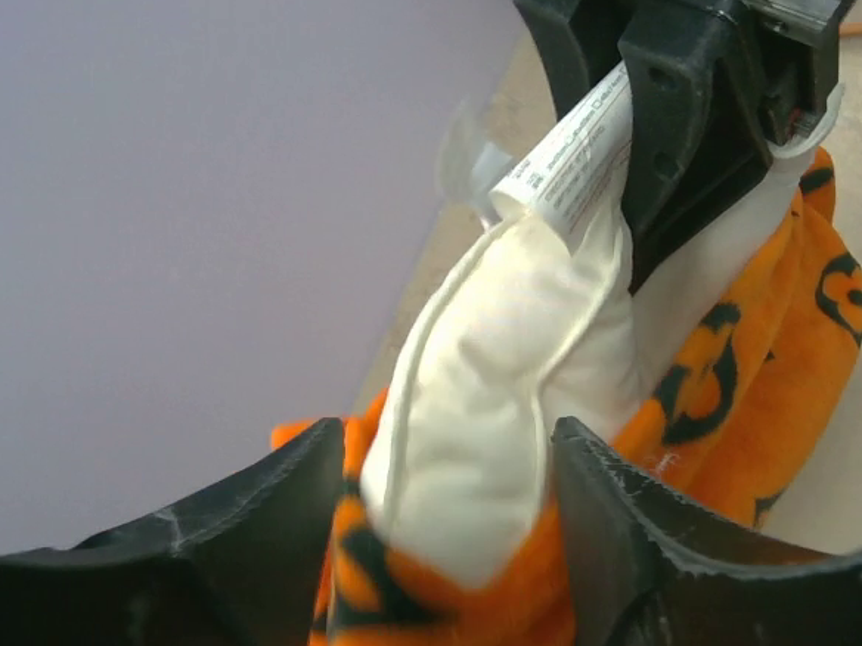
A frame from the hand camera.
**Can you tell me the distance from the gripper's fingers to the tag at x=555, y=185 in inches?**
2.9 in

